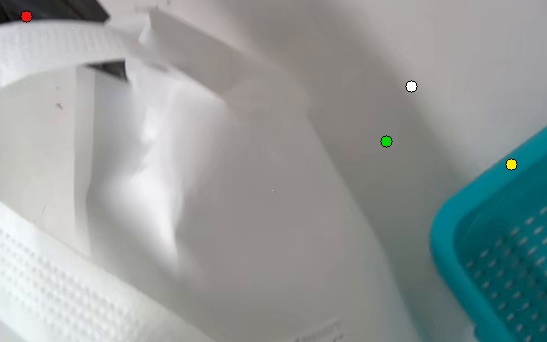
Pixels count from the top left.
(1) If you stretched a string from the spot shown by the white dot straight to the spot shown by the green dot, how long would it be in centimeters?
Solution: 5.9 centimetres
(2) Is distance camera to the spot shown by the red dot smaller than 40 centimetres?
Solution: yes
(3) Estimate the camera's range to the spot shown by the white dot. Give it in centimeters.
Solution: 37.9 centimetres
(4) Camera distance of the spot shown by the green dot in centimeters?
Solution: 36.7 centimetres
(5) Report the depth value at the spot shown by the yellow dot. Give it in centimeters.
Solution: 24.4 centimetres
